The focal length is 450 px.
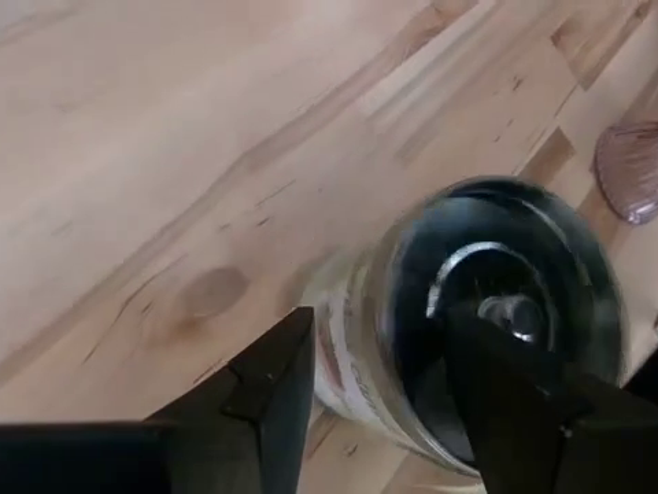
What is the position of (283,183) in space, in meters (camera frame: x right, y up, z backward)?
(-0.020, 0.028, -0.194)

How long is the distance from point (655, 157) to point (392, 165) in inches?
6.82

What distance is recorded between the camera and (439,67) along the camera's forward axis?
0.238 m

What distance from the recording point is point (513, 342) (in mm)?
82

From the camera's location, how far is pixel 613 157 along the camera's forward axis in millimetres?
276

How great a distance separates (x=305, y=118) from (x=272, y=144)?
0.069ft

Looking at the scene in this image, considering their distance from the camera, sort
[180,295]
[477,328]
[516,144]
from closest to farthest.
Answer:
[477,328] → [180,295] → [516,144]

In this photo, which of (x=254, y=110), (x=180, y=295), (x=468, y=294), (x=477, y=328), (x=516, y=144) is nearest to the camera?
(x=477, y=328)

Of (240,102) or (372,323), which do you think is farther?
(240,102)

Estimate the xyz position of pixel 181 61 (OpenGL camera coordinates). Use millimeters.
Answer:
(-60, 76, -183)

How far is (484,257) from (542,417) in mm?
57

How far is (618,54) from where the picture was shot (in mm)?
308

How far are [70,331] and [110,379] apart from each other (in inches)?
0.85

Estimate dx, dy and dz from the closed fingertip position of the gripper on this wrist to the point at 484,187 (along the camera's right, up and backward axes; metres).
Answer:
(0.027, 0.034, -0.006)

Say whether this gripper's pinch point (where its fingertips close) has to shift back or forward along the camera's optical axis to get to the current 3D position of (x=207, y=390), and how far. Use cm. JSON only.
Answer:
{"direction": "back", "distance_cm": 4.2}

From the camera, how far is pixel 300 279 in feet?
0.629

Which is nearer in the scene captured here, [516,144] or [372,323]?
[372,323]

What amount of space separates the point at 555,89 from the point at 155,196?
248mm

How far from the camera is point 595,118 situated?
11.32 inches

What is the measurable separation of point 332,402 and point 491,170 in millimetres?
153

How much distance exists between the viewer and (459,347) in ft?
0.301

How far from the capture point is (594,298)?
11.9 cm

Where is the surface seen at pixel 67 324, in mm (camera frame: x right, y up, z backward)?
(-90, -27, -156)

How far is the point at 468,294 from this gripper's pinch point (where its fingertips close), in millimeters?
22

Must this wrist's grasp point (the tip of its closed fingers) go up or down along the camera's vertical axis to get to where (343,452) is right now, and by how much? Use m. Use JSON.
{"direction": "down", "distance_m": 0.069}

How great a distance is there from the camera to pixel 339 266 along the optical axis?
0.199 m

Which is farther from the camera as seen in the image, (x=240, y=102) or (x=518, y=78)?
(x=518, y=78)
